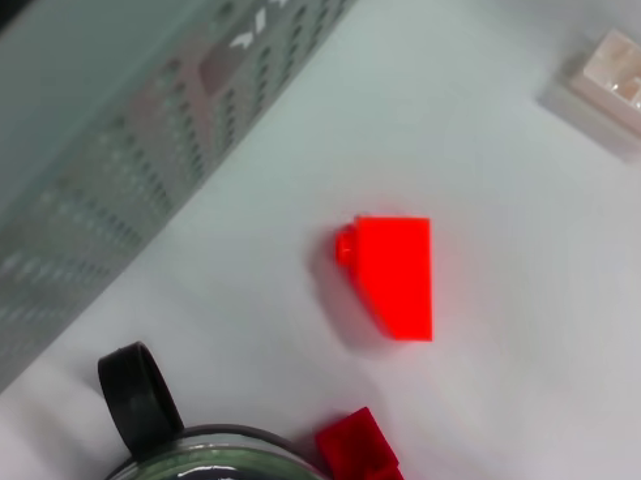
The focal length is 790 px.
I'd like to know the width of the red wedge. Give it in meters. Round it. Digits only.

0.02

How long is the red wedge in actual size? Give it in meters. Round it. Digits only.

0.03

